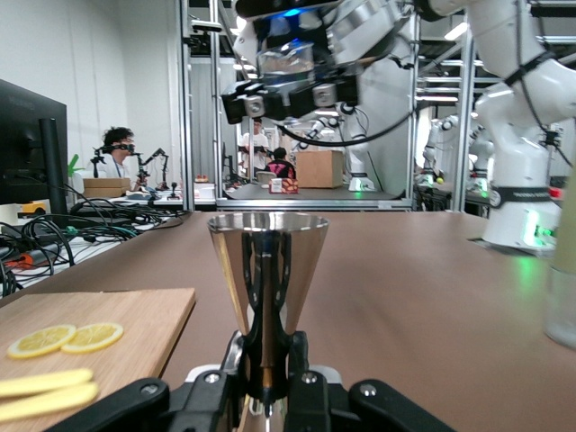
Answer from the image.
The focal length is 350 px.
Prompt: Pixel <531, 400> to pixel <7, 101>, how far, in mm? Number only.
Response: 1208

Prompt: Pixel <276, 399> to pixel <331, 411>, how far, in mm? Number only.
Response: 34

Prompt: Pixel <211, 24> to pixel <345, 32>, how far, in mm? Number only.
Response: 1154

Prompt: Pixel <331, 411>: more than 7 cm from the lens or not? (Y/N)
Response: Y

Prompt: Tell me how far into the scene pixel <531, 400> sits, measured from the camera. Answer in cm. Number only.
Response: 29.4

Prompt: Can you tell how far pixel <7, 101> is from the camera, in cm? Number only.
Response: 89.8

